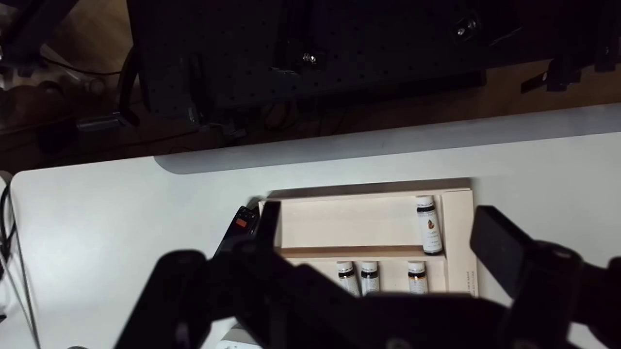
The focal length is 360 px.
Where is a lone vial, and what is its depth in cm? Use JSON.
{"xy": [430, 228], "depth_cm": 46.3}
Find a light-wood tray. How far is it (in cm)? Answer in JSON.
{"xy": [349, 223], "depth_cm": 51.0}
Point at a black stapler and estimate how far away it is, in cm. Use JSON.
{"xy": [237, 228], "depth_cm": 52.0}
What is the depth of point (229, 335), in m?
0.559
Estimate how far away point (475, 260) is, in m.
0.453
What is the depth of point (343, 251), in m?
0.508
